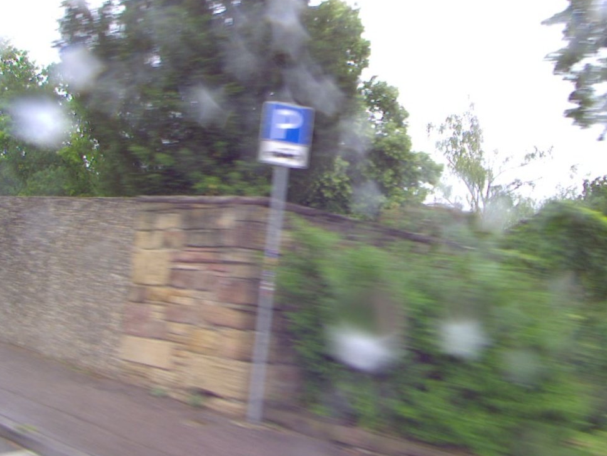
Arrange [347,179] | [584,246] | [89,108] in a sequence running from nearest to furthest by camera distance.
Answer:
1. [89,108]
2. [584,246]
3. [347,179]

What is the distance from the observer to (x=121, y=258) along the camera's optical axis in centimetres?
784

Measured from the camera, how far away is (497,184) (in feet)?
142

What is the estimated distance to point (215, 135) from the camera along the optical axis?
366 inches

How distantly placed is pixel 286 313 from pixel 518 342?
230 centimetres

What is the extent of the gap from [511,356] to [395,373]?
3.44 feet

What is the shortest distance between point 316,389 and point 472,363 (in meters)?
1.97

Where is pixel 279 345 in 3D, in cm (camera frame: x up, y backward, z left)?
(-119, -642, 25)

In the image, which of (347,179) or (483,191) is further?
(483,191)

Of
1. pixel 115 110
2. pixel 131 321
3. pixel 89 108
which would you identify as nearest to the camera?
pixel 131 321

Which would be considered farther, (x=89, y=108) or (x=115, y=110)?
(x=115, y=110)

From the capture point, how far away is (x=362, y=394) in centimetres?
563

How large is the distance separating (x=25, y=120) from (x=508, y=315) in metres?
23.1

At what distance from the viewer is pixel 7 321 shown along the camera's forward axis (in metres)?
9.46

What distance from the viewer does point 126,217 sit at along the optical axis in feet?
26.1

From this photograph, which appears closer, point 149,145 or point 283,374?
point 283,374

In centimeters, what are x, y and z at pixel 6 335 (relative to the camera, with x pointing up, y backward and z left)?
(-158, -938, 453)

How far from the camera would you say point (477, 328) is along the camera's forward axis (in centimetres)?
541

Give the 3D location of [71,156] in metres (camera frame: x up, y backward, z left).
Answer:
(2.63, -24.44, 8.98)

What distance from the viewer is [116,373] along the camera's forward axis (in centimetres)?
740

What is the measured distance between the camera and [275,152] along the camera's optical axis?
20.7 ft

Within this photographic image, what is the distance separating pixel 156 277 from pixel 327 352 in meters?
2.44

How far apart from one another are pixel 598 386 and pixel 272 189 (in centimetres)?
574
